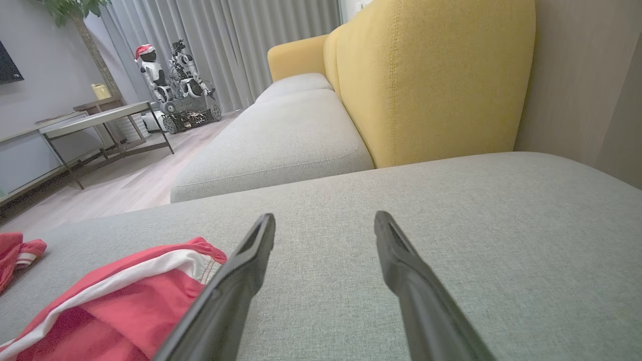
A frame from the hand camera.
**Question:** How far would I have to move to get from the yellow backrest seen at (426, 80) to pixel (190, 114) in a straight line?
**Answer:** They're about 324.4 cm apart.

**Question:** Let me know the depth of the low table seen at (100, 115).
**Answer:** Estimated at 184.5 cm.

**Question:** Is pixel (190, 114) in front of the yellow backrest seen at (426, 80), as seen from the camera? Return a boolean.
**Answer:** False

